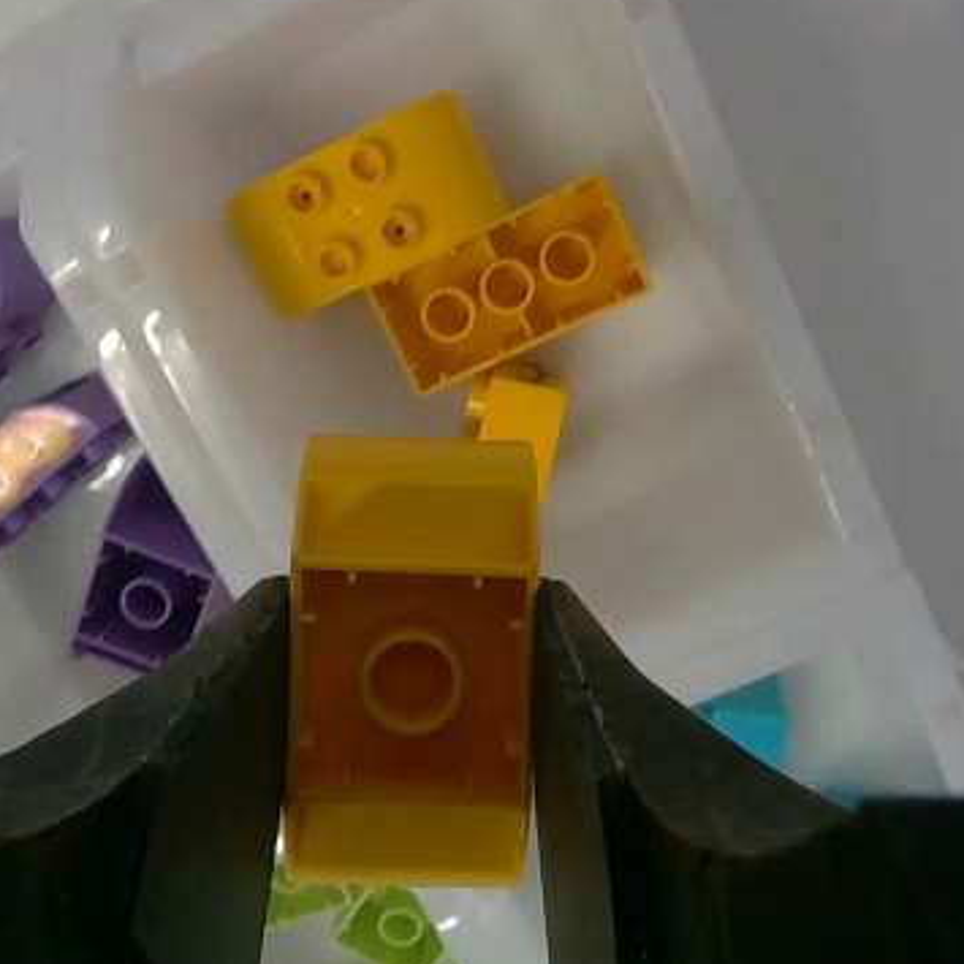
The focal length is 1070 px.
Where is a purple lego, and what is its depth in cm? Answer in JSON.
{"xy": [58, 438], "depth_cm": 26.7}
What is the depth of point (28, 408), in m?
0.270
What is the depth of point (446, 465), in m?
0.140
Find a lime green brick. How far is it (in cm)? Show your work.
Location: (389, 930)
Edges: (353, 904), (439, 960)
Apparent span = sqrt((439 - 353)^2 + (960 - 904)^2) = 103 px
True span ≈ 3.1 cm
Distance from the camera = focal length * true span / apparent span = 1070 * 3.1 / 103 = 32.2 cm
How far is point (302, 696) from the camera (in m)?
0.134
